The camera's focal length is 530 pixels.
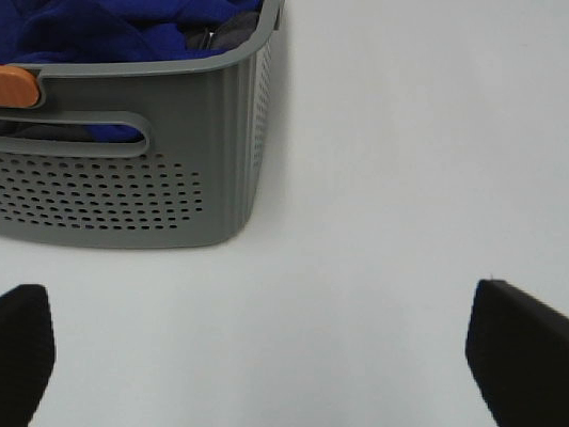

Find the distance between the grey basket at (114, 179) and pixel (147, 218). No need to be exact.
5 cm.
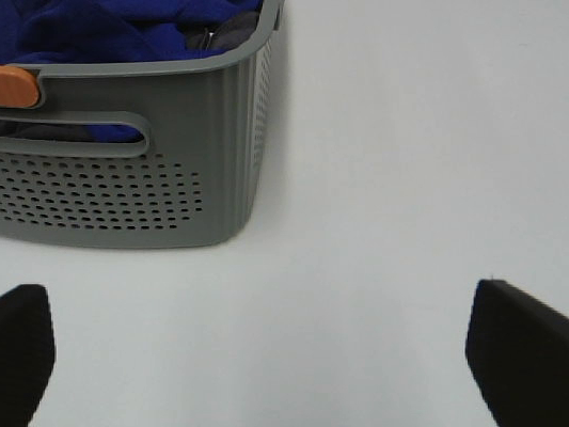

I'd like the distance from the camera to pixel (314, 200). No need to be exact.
46 cm.
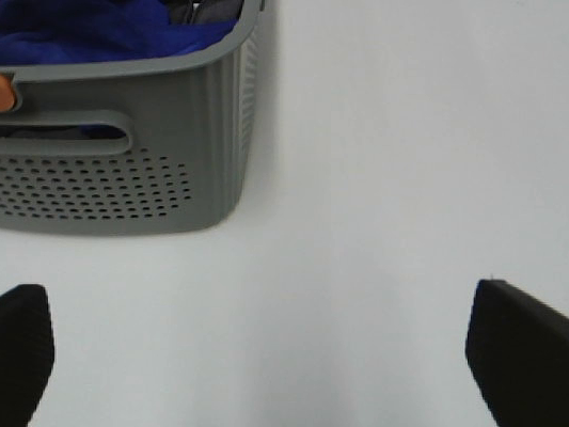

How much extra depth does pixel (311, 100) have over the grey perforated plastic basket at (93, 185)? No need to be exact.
16 cm.
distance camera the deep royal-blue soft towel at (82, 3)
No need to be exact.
38 cm.
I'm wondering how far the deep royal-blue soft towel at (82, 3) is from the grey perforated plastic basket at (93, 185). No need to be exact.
14 cm.
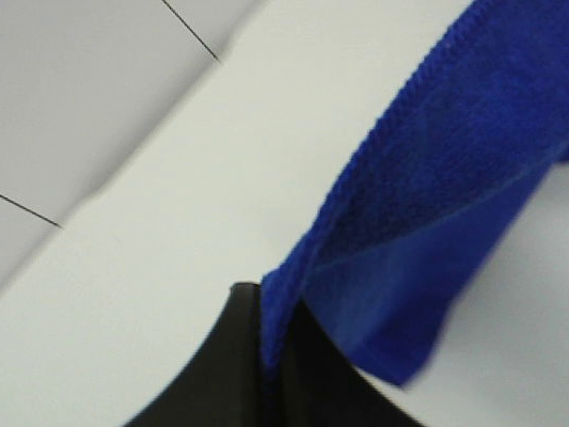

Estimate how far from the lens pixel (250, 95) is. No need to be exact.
64 cm.
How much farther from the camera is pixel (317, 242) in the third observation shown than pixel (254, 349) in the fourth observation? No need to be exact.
34 cm.
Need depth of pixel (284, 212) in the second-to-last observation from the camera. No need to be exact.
44 cm.
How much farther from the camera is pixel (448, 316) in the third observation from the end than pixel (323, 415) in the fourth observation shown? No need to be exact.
33 cm.
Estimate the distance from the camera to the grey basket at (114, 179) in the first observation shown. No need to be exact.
34 cm.
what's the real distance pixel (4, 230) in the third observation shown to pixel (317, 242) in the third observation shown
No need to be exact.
25 cm.
